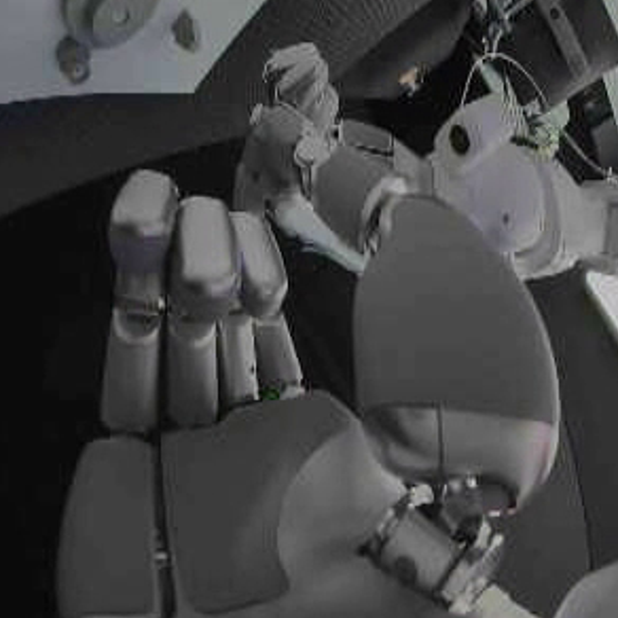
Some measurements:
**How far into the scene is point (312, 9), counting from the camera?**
Approximately 10 inches

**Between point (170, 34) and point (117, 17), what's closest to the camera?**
Point (117, 17)

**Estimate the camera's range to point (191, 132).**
Approximately 14 inches

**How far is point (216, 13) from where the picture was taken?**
Approximately 7 inches

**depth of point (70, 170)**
Approximately 9 inches

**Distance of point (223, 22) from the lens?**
Approximately 7 inches

